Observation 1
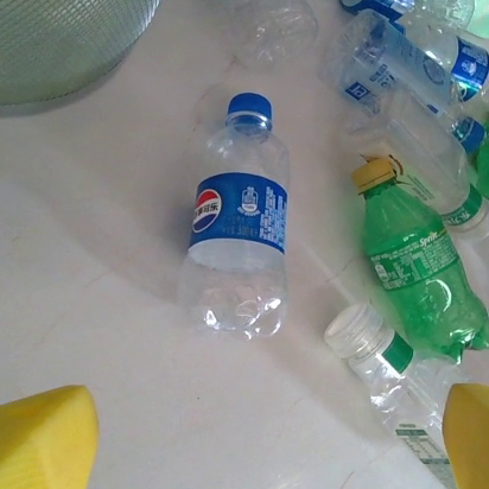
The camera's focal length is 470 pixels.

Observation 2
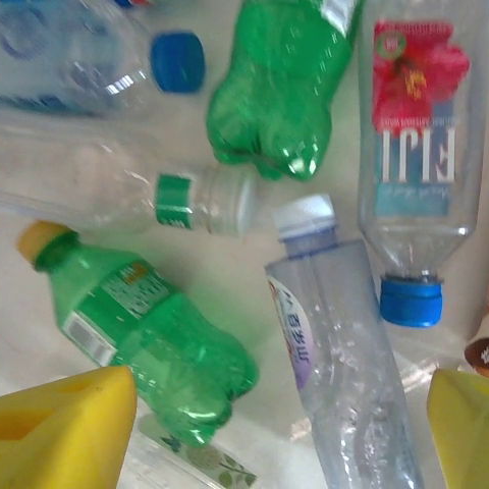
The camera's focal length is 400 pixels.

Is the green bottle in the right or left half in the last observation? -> left
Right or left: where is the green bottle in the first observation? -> right
